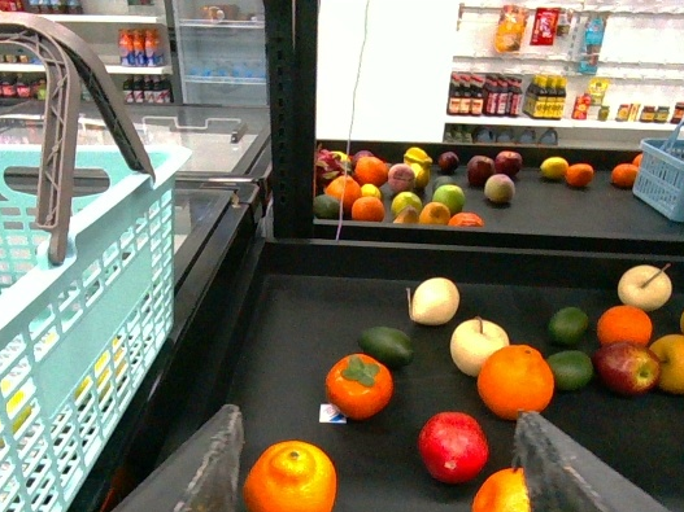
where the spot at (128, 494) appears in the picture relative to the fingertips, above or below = Below.
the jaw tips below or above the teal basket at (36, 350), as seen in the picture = Below.
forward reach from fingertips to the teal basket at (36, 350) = 16.7 centimeters.
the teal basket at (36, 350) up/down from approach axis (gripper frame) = Down by 9.4 centimeters.
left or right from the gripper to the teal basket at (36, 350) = Left.
